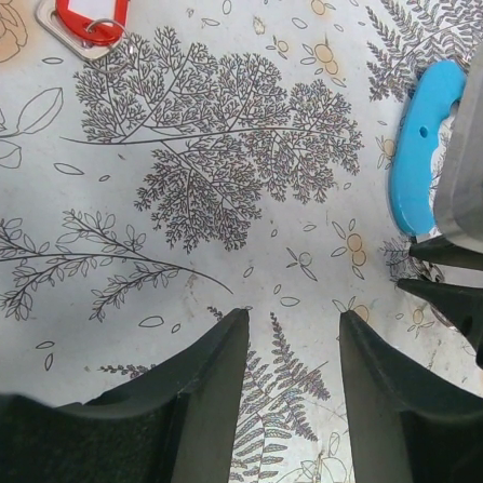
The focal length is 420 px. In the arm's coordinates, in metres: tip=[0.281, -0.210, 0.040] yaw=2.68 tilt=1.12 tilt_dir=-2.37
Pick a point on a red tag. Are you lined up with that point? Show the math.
Red tag: pixel (103, 32)
Spot straight below the gripper: (251, 318)
Error right in the image ≈ -0.063 m
Error up in the image ≈ 0.099 m
Image right, in the arm's axes = (cos(yaw), sin(yaw)) = (cos(2.68), sin(2.68)) = (-0.895, 0.445)
Image up, in the arm's axes = (-sin(yaw), cos(yaw)) = (-0.445, -0.895)
Move = error right × image right + error up × image up = -0.063 × (-0.895, 0.445) + 0.099 × (-0.445, -0.895) = (0.012, -0.117) m
Target = tip + move = (0.281, -0.210) + (0.012, -0.117) = (0.293, -0.327) m
Distance to move = √(0.012² + (-0.117)²) = 0.118 m
Lined up (within 0.02 m)? 0.118 ≥ 0.02, so no
